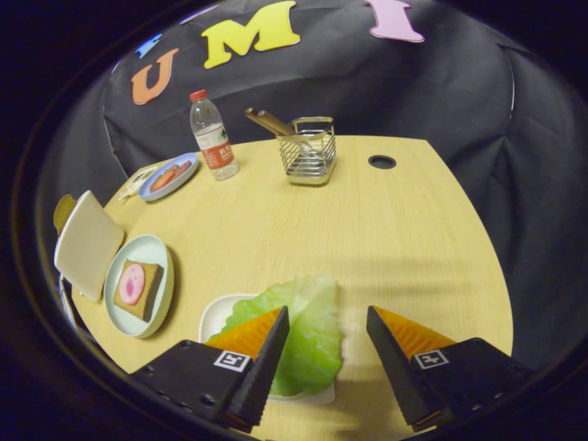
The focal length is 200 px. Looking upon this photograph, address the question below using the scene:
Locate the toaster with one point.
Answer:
(88,244)

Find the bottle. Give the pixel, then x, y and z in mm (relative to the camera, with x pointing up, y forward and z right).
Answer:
(212, 136), at (185, 328, -167)

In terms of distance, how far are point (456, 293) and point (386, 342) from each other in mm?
141

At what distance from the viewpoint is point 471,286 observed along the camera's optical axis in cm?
14.3

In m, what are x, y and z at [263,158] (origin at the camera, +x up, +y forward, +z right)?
(0.166, 0.447, -0.077)

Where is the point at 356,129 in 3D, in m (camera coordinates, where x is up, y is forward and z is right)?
(0.350, 0.565, 0.194)

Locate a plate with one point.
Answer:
(140, 247)

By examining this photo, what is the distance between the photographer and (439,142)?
49.2 cm

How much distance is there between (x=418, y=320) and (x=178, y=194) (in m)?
0.524

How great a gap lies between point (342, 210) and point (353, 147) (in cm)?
23.0

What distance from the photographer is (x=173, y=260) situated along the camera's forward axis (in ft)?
0.875

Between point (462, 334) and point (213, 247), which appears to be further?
point (213, 247)

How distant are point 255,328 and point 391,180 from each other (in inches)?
12.67

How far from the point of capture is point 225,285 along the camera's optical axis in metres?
0.220

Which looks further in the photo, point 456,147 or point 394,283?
point 456,147

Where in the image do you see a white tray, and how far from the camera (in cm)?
(215, 315), 19.0 cm

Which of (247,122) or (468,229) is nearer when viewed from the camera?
(468,229)

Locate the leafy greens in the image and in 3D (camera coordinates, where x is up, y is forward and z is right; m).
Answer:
[305,331], at (-0.110, 0.146, 0.005)

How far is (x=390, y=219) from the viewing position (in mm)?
248

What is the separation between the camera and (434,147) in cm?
51.6

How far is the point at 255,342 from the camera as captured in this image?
0.295ft

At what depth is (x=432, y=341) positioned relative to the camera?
0.215ft
